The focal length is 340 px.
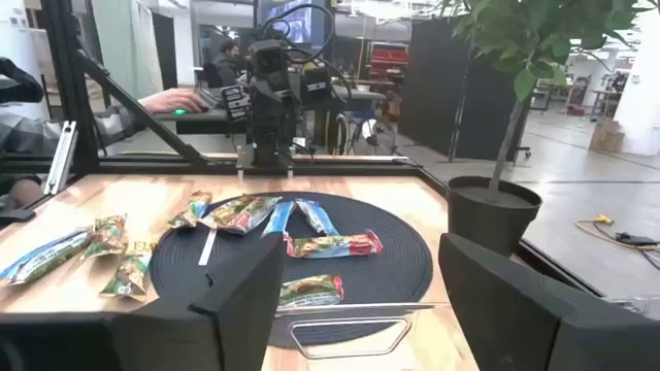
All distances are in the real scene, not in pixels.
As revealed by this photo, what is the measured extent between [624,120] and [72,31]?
18.421 feet

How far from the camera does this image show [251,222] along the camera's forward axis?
48.6 centimetres

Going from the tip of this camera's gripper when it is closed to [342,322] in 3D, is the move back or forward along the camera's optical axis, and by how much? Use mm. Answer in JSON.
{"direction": "forward", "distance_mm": 228}

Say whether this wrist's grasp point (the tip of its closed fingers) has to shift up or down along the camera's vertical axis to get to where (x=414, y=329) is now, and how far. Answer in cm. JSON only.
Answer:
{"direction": "down", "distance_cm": 12.4}

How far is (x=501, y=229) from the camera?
420 mm

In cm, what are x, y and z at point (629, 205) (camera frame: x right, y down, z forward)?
(277.4, 16.2, 309.4)

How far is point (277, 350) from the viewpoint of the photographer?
0.984ft

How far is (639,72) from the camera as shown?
406.3 cm

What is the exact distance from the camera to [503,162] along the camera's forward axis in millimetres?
442

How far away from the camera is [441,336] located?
331mm

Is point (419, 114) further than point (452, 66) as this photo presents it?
Yes

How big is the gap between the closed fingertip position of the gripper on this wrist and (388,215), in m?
0.480

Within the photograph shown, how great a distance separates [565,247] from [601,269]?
0.843 ft

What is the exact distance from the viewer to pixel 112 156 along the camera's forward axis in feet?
2.421

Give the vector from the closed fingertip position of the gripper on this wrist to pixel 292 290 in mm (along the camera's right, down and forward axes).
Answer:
(-52, 89, 243)

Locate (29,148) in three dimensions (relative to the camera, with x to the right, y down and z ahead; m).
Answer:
(-0.623, -0.081, 0.684)

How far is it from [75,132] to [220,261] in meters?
0.454

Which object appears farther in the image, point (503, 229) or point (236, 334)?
point (503, 229)

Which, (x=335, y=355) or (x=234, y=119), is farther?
(x=234, y=119)

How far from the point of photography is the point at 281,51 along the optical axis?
558mm

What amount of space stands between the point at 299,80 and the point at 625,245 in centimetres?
286.7

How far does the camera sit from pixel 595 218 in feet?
9.013

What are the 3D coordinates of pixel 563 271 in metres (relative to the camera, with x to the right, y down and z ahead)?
(0.297, 0.107, 0.426)

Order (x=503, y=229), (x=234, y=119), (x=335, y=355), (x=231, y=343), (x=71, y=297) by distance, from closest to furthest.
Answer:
(x=231, y=343)
(x=335, y=355)
(x=71, y=297)
(x=503, y=229)
(x=234, y=119)

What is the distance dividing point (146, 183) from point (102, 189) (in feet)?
0.239

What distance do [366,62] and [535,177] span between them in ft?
8.989

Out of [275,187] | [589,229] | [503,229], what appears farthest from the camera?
[589,229]
